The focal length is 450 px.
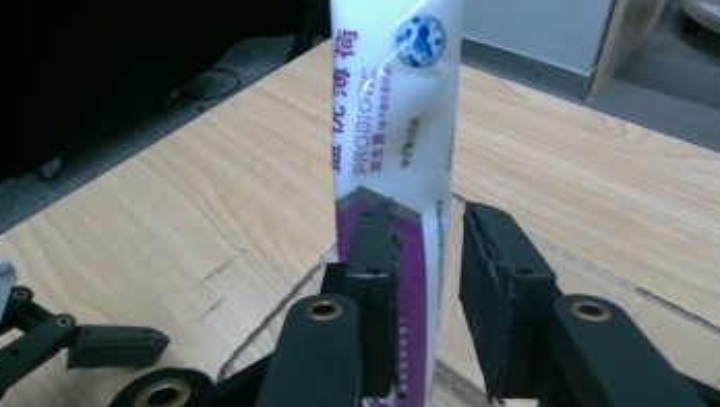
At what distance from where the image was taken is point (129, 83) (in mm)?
1383

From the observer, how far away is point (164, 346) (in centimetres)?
23.5

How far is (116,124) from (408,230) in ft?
5.039

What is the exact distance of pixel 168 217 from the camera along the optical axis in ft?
1.042

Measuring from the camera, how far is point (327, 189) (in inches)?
12.54

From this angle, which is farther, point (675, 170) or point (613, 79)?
point (613, 79)

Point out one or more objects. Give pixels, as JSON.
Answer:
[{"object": "tube", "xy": [392, 170]}]

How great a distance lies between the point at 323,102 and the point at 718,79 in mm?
1487

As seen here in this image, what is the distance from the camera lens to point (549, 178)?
0.303 m

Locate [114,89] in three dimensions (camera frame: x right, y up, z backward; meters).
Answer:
(-0.710, 0.331, -1.357)

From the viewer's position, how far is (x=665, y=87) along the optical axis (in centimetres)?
131.0

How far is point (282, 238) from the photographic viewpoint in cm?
29.2

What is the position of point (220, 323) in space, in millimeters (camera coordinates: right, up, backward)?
(-78, -67, -256)

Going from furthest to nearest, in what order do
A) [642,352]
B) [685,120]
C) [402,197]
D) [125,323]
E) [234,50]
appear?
[234,50] > [685,120] > [125,323] > [402,197] > [642,352]

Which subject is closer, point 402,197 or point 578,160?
point 402,197

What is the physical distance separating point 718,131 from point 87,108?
175.6cm

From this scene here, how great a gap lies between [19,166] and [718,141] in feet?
6.145

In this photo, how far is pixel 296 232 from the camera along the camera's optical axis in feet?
0.966
